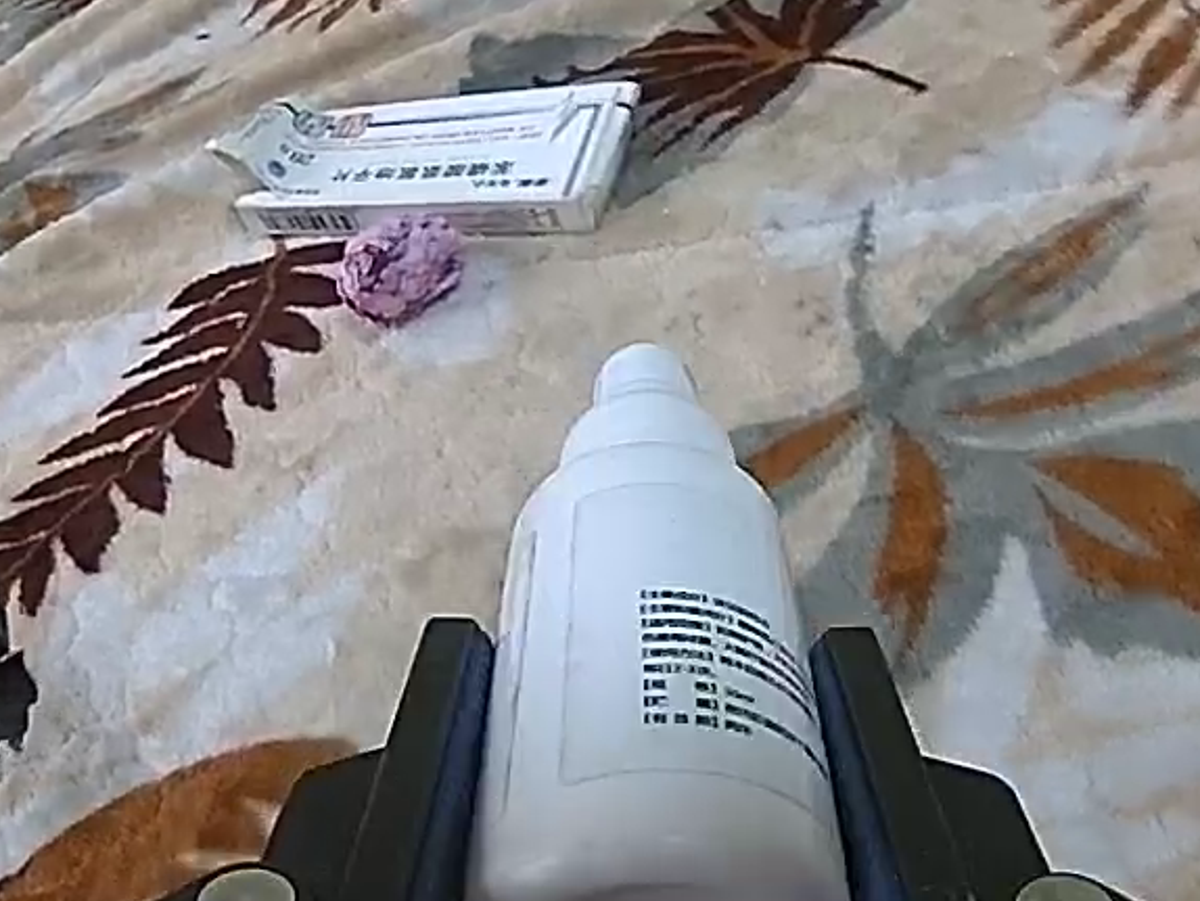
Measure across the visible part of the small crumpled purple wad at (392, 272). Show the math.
True size ≈ 3.3 cm
Edges: (340, 290), (461, 250)
Apparent size = √((461 − 340)² + (290 − 250)²) = 127 px
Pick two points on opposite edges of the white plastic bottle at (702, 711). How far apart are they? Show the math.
True size ≈ 2.8 cm
Edges: (491, 689), (819, 724)
Apparent size = √((819 − 491)² + (724 − 689)²) = 330 px
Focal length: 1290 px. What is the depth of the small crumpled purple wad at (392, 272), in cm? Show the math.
Depth = focal length × true size / apparent size = 1290 × 3.3 / 127 = 33.5 cm
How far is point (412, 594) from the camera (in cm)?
26.5
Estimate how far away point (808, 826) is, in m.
0.089
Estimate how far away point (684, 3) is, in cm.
42.1
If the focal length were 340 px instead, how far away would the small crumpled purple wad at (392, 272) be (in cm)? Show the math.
Depth = focal length × true size / apparent size = 340 × 3.3 / 127 = 8.8 cm
